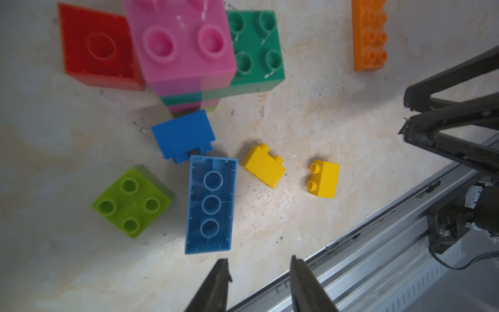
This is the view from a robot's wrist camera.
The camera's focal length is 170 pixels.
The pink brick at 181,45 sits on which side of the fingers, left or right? left
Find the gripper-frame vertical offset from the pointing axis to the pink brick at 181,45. 9.5 cm up
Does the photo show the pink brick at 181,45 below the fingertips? no
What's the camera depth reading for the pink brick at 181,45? ~5.8 cm
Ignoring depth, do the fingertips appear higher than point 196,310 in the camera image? yes
